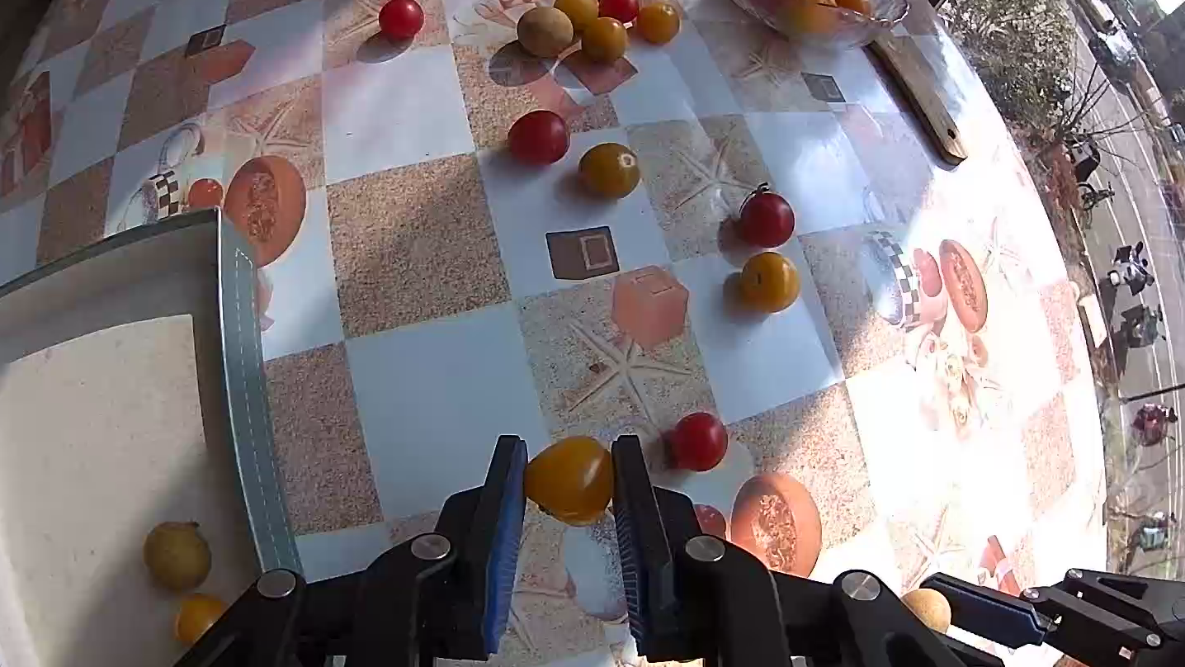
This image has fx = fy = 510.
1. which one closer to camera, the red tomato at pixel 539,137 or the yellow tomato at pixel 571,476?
The yellow tomato, by the look of it.
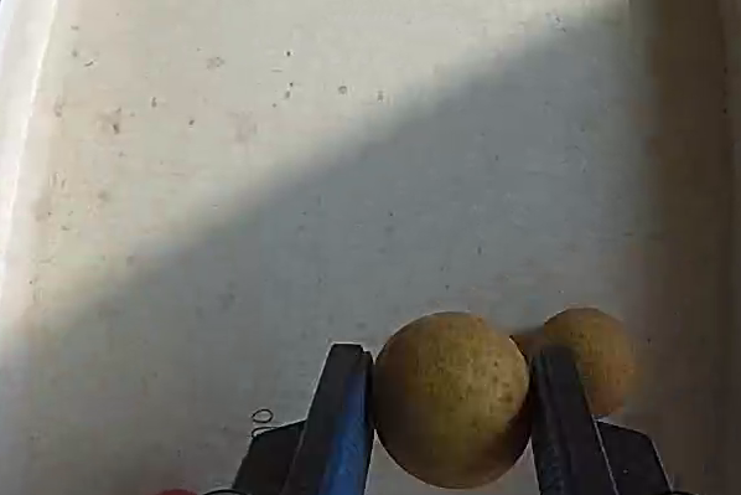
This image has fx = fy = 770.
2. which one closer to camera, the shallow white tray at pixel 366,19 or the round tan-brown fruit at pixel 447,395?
The round tan-brown fruit, by the look of it.
